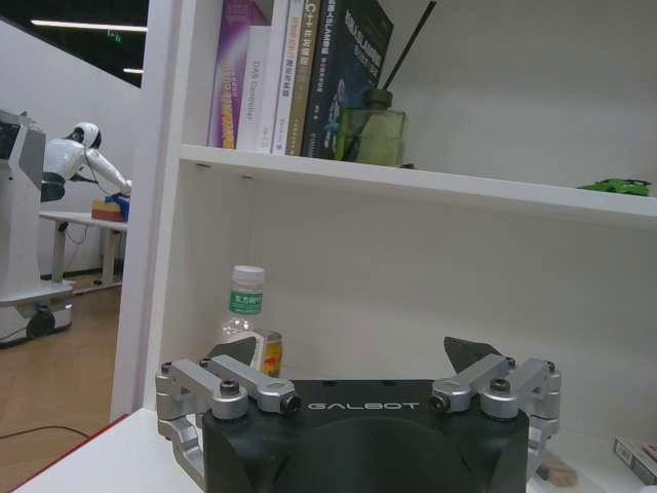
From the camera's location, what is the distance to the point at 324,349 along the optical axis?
0.714 metres

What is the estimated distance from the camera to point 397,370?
0.687 metres

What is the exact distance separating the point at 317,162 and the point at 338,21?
18.8cm

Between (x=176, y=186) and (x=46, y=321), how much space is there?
8.572 ft

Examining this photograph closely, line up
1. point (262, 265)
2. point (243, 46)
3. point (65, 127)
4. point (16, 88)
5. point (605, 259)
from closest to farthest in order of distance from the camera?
point (243, 46) → point (605, 259) → point (262, 265) → point (16, 88) → point (65, 127)

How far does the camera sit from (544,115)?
2.014ft

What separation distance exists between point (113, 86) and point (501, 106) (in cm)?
471.8

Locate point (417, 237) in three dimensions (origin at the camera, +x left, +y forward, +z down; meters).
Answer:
(-0.145, 0.665, -0.022)

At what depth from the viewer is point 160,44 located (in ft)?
2.469

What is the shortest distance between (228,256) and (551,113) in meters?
0.554

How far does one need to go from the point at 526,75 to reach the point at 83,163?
9.516 feet

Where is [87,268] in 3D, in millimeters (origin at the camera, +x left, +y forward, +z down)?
(2530, 4196, 183)

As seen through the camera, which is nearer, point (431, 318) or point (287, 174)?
point (287, 174)

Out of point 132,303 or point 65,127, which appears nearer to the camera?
point 132,303

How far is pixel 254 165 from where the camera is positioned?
476 millimetres

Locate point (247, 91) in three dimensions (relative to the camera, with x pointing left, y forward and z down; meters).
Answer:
(0.107, 0.529, -0.210)

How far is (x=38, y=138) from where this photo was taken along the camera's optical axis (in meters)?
2.326

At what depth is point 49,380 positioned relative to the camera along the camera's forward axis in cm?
202.3

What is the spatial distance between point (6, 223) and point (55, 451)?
4.571 feet

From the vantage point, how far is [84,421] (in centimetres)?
172.3

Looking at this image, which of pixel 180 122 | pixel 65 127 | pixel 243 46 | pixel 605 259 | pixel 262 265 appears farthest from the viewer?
pixel 65 127

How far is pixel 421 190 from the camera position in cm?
46.3

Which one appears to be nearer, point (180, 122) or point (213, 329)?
point (180, 122)
